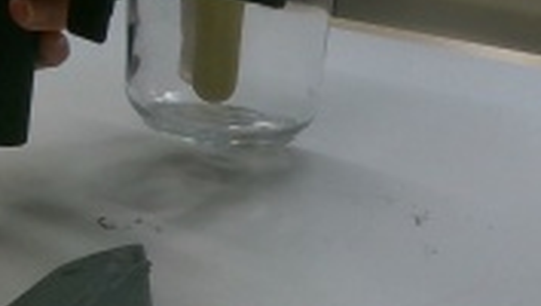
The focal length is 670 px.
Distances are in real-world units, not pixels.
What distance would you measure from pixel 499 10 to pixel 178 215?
56.70 inches

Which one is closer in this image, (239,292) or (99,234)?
(239,292)

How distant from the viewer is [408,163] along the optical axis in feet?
1.04

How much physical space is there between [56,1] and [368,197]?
0.14 meters

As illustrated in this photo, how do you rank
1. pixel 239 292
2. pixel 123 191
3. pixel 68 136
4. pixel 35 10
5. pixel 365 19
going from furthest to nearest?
pixel 365 19
pixel 68 136
pixel 123 191
pixel 35 10
pixel 239 292

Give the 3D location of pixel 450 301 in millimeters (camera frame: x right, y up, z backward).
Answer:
(62, -51, -218)

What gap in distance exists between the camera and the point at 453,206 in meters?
0.28

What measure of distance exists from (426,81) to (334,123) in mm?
93

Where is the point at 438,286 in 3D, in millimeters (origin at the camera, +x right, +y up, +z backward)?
(60, -47, -227)

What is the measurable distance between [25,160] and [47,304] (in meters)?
0.29

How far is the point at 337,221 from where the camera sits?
0.27 meters

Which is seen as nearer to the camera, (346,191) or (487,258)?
(487,258)

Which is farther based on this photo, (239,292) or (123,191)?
(123,191)

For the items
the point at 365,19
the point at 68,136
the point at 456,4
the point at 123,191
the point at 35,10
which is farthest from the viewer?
the point at 365,19

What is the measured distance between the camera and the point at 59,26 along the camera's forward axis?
28.2 cm

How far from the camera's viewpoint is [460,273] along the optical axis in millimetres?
233

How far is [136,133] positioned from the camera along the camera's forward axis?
1.243ft

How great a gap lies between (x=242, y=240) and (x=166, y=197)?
0.179 feet

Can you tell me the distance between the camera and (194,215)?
0.29m

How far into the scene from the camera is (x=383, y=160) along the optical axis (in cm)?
32.5

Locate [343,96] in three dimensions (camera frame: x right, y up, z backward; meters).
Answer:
(0.046, 0.034, -0.408)

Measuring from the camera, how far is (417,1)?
5.545 feet

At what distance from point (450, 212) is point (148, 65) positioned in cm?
14.0
